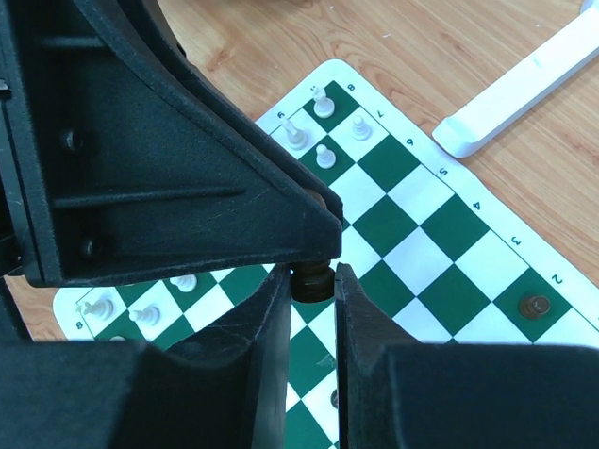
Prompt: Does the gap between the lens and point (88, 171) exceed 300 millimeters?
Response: Nope.

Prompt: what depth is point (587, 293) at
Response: 258 millimeters.

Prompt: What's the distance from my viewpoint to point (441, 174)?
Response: 305 millimeters.

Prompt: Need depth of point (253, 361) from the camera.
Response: 69 millimeters.

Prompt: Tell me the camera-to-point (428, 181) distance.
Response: 308 millimeters.

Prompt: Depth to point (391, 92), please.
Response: 339 millimeters.

